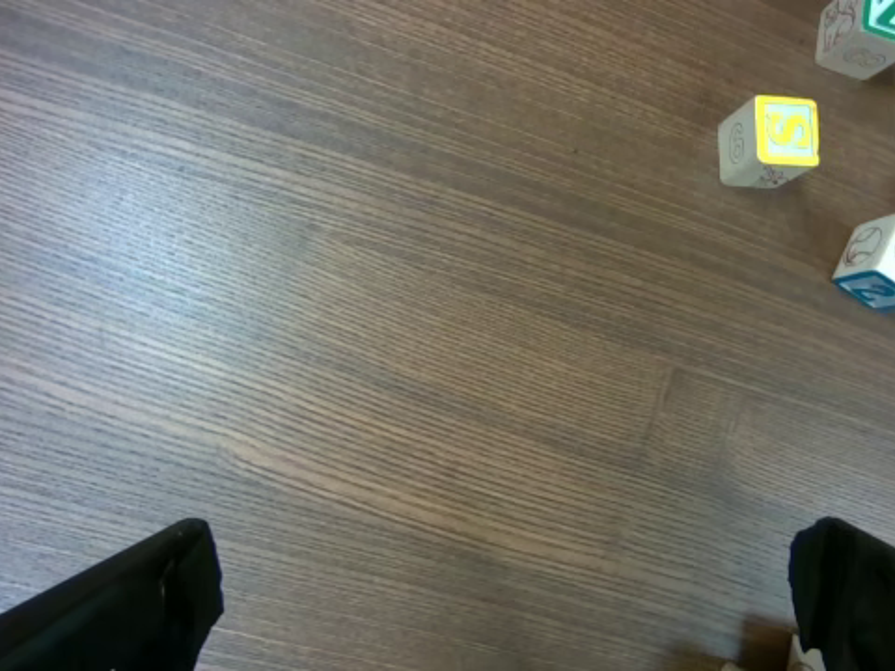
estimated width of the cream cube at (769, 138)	1.6 inches.
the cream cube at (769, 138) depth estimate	10.0 inches.
